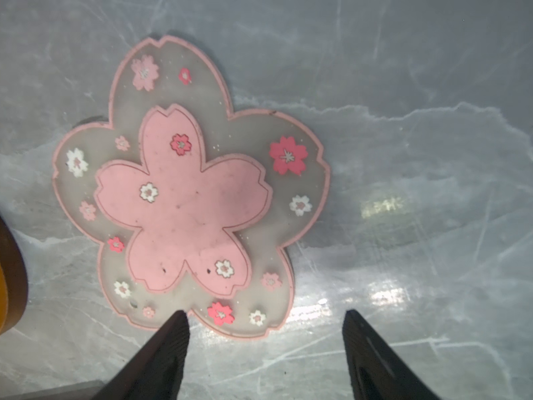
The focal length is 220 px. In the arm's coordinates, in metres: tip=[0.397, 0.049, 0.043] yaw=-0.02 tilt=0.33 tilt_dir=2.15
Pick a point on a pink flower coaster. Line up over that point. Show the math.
Pink flower coaster: pixel (205, 182)
Spot straight below the gripper: (272, 281)
Gap right in the picture ≈ -0.037 m
Gap up in the picture ≈ 0.050 m
Picture right, in the arm's axes = (cos(yaw), sin(yaw)) = (cos(-0.02), sin(-0.02)) = (1.000, -0.020)
Picture up, in the arm's axes = (-sin(yaw), cos(yaw)) = (0.020, 1.000)
Move = gap right × picture right + gap up × picture up = -0.037 × (1.000, -0.020) + 0.050 × (0.020, 1.000) = (-0.036, 0.051) m
Goal = tip + move = (0.397, 0.049) + (-0.036, 0.051) = (0.361, 0.100) m
Length of the move = √((-0.036)² + 0.051²) = 0.062 m
Already lined up (within 0.02 m)? 0.062 ≥ 0.02, so no
